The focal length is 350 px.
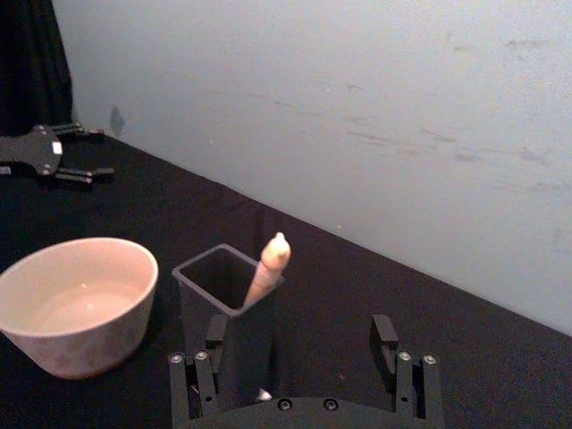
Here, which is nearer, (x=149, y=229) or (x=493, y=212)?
(x=493, y=212)

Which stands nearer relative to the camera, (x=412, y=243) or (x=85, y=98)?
(x=412, y=243)

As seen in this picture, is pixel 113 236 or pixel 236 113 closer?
pixel 113 236

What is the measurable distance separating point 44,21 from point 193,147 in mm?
530

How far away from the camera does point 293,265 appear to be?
0.463 meters

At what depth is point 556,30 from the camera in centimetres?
31.9

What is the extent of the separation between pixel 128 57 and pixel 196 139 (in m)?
0.244

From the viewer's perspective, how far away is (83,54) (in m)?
0.833

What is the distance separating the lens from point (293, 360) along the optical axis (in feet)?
1.086

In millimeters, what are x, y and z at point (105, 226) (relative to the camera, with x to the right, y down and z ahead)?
(-260, 17, 511)

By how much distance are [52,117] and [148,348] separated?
2.796ft

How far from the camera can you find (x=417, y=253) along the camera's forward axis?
0.478m

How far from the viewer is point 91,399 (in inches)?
11.27

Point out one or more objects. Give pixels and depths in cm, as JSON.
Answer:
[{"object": "spoon", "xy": [267, 269], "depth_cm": 22.7}]

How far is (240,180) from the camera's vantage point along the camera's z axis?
0.644 meters

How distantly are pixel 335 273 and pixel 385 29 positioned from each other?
30.2 cm

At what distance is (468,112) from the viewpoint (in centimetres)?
38.4

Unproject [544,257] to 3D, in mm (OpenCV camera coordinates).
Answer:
(288, 48, 386)
